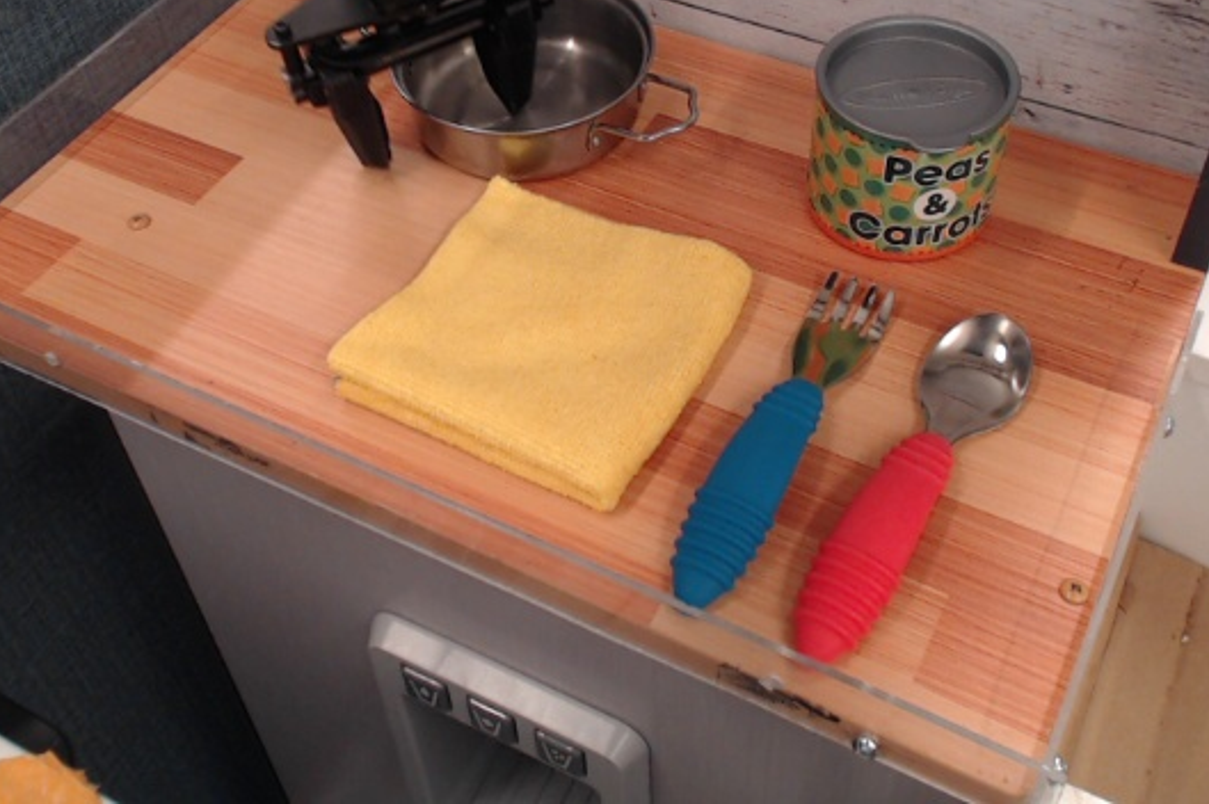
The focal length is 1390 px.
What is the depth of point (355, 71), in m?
0.475
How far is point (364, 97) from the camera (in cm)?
48.1
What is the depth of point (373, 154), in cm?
50.2
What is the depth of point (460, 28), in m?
0.494
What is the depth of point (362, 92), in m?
0.479
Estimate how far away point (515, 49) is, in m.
0.501
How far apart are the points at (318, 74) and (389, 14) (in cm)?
3.2
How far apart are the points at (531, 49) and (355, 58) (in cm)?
6.4
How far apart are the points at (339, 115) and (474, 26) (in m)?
0.058
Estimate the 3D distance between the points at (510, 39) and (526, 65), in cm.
1.5
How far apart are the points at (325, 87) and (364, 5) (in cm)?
3.1
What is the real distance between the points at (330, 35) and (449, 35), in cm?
4.7
